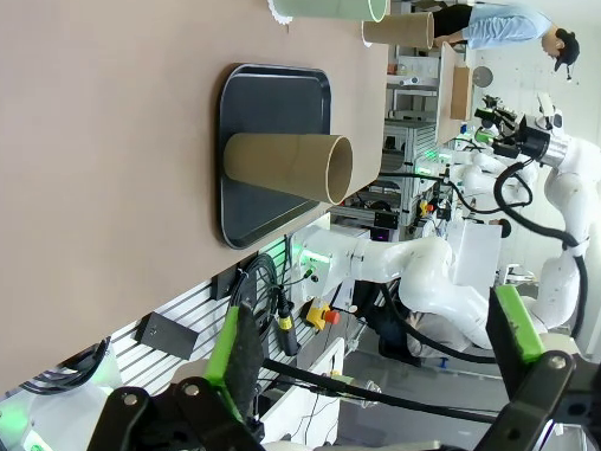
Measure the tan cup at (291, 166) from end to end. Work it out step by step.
Real size ≈ 16.8 cm
Endpoints: (224, 163), (351, 170)
Size in the image = sqrt((351 - 224)^2 + (170 - 163)^2) = 127 px
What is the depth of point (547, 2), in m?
3.837
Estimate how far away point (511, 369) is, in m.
0.105
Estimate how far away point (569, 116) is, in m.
4.490
